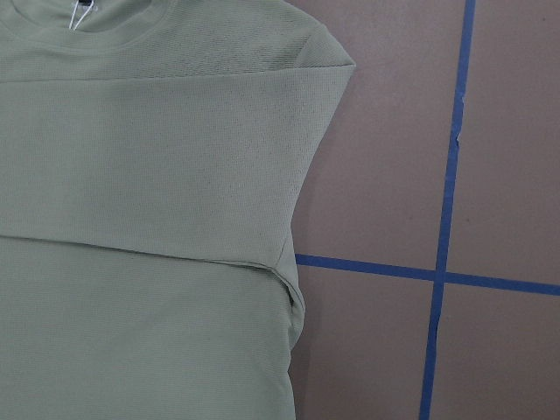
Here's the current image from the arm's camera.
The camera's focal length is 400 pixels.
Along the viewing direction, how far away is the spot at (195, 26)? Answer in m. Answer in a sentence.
In this image, the depth of the spot at (195, 26) is roughly 0.393 m.
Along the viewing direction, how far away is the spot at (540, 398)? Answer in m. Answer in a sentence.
In this image, the depth of the spot at (540, 398) is roughly 0.382 m.
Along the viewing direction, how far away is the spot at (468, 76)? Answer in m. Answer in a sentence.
In this image, the depth of the spot at (468, 76) is roughly 0.395 m.
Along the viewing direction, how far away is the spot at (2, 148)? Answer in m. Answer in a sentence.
In this image, the depth of the spot at (2, 148) is roughly 0.381 m.
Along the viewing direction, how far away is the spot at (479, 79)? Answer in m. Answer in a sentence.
In this image, the depth of the spot at (479, 79) is roughly 0.395 m.
